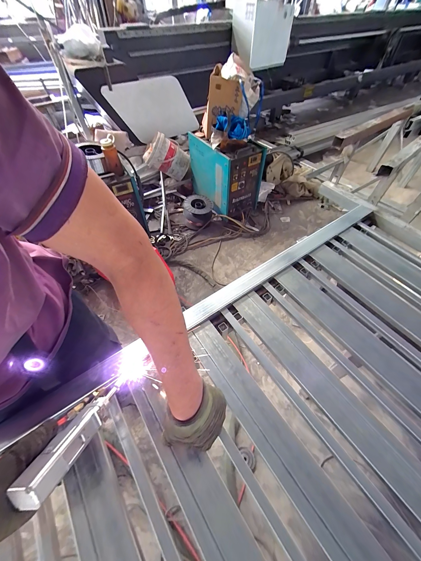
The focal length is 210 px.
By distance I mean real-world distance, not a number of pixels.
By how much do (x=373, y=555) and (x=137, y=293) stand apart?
1.794ft

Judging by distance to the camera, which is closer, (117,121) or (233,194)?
(233,194)

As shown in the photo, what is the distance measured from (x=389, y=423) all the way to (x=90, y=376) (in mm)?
641

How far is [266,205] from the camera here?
2.185m

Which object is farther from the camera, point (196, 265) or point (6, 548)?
point (196, 265)

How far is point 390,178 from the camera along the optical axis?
1.623 metres

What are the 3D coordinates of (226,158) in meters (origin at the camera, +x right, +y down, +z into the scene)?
(0.120, -0.902, 1.589)

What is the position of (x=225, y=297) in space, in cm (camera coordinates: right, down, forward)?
(4.1, 4.7, 60.8)

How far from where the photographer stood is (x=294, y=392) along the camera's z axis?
475mm

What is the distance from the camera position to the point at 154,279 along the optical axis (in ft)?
0.916

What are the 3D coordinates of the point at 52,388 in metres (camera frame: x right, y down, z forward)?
(-0.339, 0.232, 0.459)

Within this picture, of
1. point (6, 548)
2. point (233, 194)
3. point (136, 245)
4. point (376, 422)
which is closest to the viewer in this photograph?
point (136, 245)

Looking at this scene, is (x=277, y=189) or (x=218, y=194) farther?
(x=277, y=189)

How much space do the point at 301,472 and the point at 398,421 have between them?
23.4 centimetres

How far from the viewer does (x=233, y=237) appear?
193.9 centimetres

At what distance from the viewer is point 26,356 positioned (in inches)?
15.05

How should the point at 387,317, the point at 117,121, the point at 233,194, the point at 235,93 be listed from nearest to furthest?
the point at 387,317 → the point at 235,93 → the point at 233,194 → the point at 117,121

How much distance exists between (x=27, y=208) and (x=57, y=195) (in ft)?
0.091

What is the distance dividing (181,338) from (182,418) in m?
0.128

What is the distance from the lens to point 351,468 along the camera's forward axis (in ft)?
1.306

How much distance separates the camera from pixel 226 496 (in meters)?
0.375

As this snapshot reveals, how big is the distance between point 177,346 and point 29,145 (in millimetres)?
273

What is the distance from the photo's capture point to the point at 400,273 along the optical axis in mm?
684
